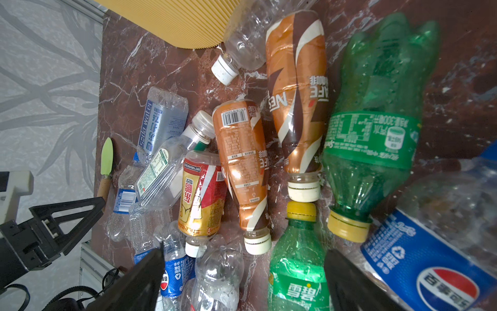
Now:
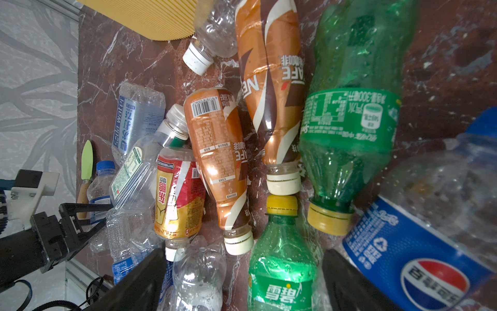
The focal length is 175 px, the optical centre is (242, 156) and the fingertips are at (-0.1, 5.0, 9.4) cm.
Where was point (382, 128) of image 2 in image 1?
[404, 149]
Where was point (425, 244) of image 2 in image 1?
[439, 254]
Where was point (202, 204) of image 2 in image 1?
[222, 205]
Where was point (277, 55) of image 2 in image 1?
[306, 76]
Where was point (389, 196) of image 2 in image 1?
[405, 209]
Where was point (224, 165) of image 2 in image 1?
[250, 171]
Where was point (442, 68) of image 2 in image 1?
[460, 93]
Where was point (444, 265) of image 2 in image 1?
[457, 273]
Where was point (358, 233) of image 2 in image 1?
[376, 241]
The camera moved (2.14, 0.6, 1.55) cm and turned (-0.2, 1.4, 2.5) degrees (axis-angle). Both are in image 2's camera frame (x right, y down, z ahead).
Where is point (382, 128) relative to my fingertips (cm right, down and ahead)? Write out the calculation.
Same point in image 1: (404, 149)
Lens distortion: small, but non-square pixels can throw off triangulation
Depth by eye ≈ 10.5 cm
Right of the camera = (x − centre x) × depth / focal length = (382 − 242) × 10.5 / 175 = 8.4 cm
Down from the camera = (y − centre y) × depth / focal length = (128 − 156) × 10.5 / 175 = -1.7 cm
From the fingertips = (right, down, depth) − fingertips = (8.4, -1.7, 10.5) − (-0.1, 5.0, 9.4) = (8.5, -6.7, 1.1) cm
Between the fingers? no
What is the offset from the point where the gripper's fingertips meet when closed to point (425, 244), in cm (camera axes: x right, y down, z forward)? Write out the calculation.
Same point in image 1: (439, 254)
Lens distortion: small
Corrected for the turn = (439, 254) rotated by (0.2, -1.4, -2.5) degrees = (433, 242)
Shift in x = 433 − 425 = 8 px, too small to triangulate
Depth by eye ≈ 9.1 cm
Right of the camera ≈ 9.5 cm
Down from the camera ≈ 4.2 cm
From the fingertips = (right, down, depth) − fingertips = (9.5, 4.2, 9.1) − (-0.1, 5.0, 9.4) = (9.6, -0.8, -0.3) cm
Between the fingers? no
